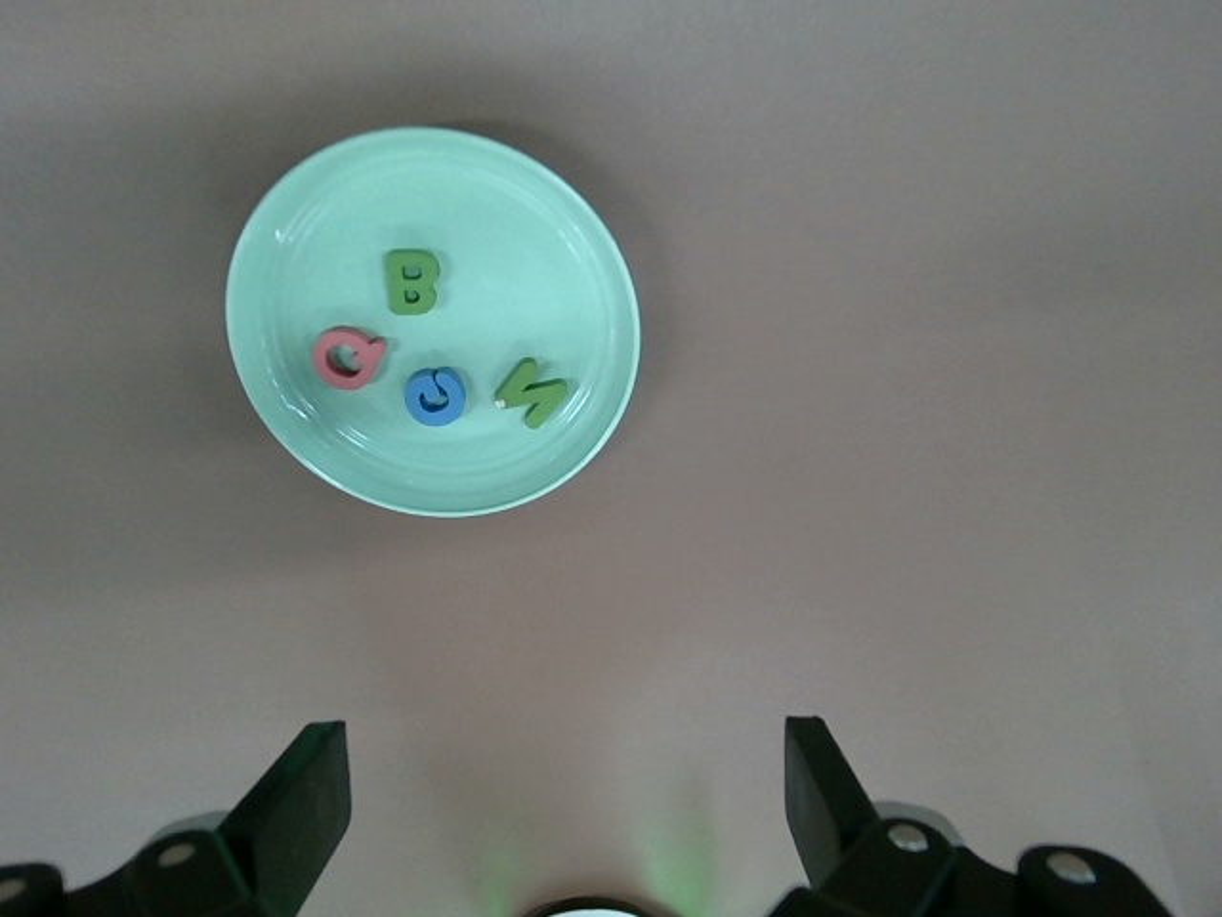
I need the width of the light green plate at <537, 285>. About 196 mm, judging by the image.
